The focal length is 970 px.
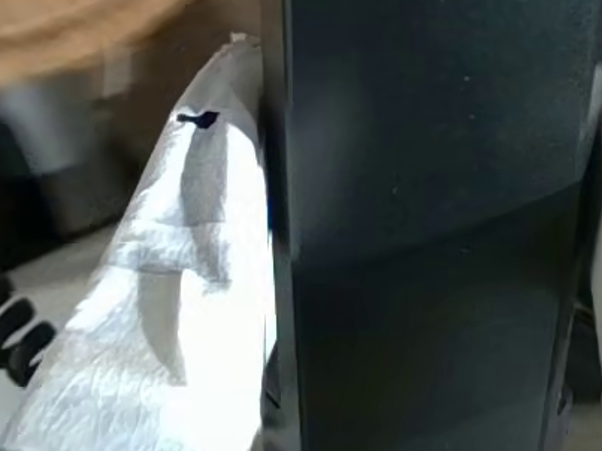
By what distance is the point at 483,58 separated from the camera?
11.7cm

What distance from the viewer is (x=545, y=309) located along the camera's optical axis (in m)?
0.140

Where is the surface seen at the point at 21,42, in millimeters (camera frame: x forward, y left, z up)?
(350, 101, 67)

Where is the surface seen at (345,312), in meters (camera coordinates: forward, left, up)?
(0.137, -0.006, -0.012)

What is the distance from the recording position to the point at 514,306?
0.139m

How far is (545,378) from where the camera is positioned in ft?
0.481

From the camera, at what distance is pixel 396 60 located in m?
0.115

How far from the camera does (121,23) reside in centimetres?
38.1

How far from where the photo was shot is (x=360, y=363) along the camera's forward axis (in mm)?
142

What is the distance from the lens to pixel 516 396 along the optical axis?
148 mm

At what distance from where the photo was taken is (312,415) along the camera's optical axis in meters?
0.145
